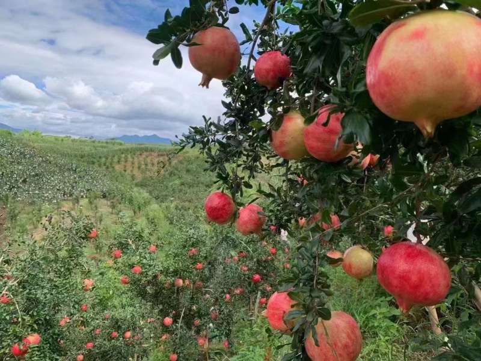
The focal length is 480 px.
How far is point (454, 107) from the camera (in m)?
0.43
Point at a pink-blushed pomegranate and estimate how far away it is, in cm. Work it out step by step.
Location: (413, 275)
Endpoints: (379, 256), (447, 293)
Apparent span = √((447 - 379)² + (293 - 256)²) = 77 px
Actual span ≈ 9.8 cm
Depth = focal length × actual span / apparent span = 480 × 9.8 / 77 = 61.1 cm
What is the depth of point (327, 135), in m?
0.67
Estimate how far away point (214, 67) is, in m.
0.77
